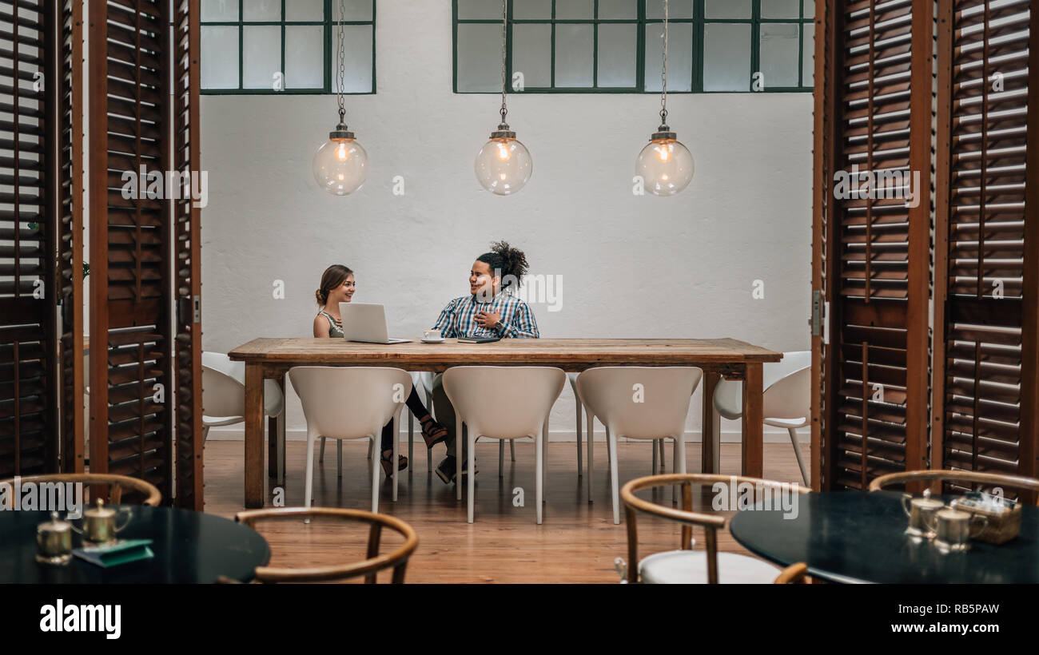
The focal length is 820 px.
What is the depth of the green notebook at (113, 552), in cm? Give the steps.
Edges: (73, 556), (152, 543)
Physical size ≈ 15.8 cm
Apparent size = √((152 - 73)² + (556 - 543)²) = 80 px
Depth = focal length · physical size / apparent size = 820 · 15.8 / 80 = 161.9 cm
